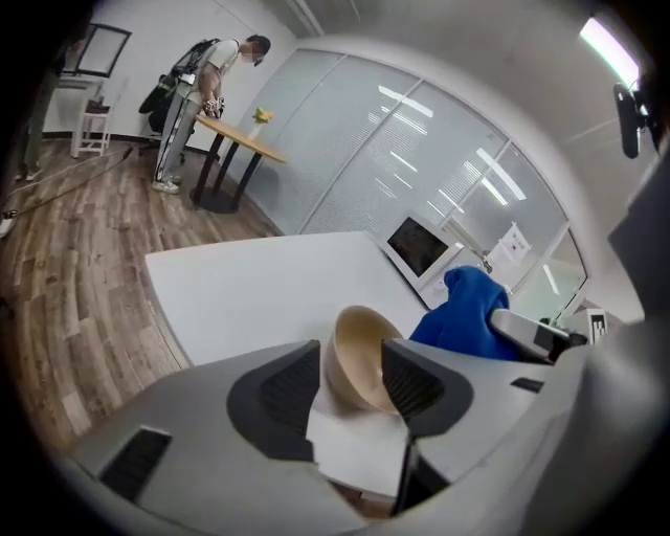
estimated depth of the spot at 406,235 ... 68.3 centimetres
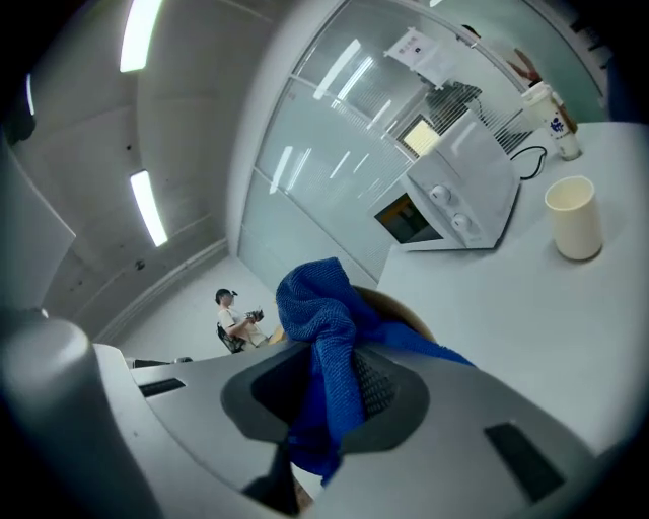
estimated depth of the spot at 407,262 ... 55.7 centimetres
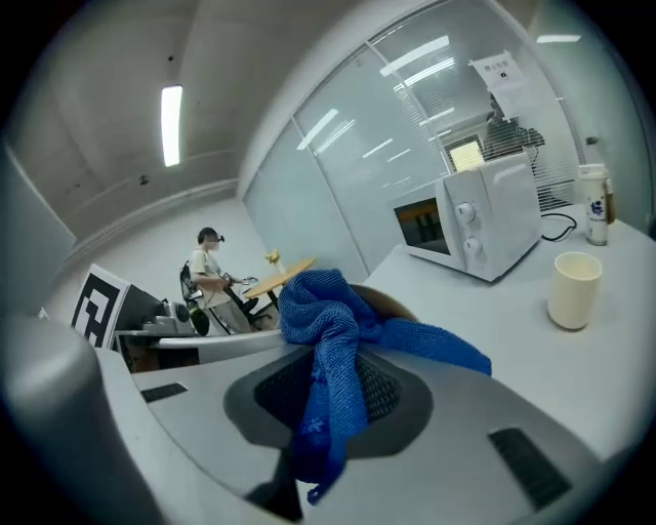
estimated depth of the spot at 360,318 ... 10.7 centimetres
